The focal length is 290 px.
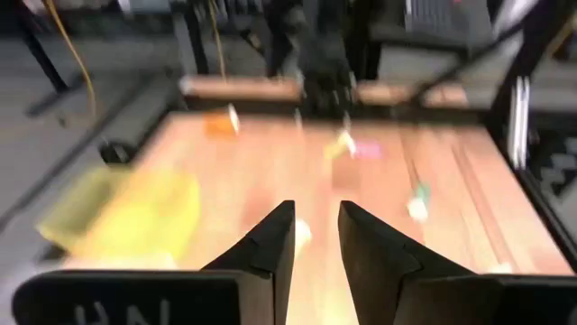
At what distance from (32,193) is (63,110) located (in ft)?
3.45

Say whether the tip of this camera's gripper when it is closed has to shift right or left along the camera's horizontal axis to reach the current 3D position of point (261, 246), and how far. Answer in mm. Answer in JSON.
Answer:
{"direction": "left", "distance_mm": 17}

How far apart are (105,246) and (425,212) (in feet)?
1.60

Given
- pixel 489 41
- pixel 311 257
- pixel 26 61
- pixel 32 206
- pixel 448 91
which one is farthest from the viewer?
pixel 26 61

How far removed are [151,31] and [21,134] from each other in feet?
6.26

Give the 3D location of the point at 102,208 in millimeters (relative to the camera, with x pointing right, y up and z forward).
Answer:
(-315, -72, 483)

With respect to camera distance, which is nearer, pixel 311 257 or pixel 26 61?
pixel 311 257

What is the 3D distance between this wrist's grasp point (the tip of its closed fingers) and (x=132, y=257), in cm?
40.0

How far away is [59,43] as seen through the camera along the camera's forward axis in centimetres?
360.3

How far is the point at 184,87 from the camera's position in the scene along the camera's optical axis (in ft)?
2.62

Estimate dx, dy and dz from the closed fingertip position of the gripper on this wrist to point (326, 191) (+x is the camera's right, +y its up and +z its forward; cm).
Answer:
(5.2, -2.6, 40.0)

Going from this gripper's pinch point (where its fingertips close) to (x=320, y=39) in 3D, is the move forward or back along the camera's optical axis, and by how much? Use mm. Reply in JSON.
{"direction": "forward", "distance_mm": 223}

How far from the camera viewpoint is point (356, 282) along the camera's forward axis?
0.08m

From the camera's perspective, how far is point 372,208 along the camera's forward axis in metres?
0.48

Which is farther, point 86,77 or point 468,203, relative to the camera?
point 86,77

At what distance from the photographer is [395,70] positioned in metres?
1.31

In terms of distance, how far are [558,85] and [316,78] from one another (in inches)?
123.93

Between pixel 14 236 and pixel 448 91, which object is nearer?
pixel 448 91

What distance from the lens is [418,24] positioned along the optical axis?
0.91 meters

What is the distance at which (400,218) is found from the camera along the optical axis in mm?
462

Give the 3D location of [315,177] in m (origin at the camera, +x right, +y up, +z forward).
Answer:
(0.046, -0.021, 0.537)

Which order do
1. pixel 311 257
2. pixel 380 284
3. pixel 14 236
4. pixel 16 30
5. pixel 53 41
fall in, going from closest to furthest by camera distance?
pixel 380 284
pixel 311 257
pixel 14 236
pixel 16 30
pixel 53 41

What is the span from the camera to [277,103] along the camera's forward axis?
71.8cm

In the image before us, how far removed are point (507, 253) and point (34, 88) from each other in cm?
382.2

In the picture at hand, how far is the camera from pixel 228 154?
1.937ft

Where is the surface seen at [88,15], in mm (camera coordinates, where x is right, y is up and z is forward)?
(-1287, 955, 1837)

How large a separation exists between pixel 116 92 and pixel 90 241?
2.83m
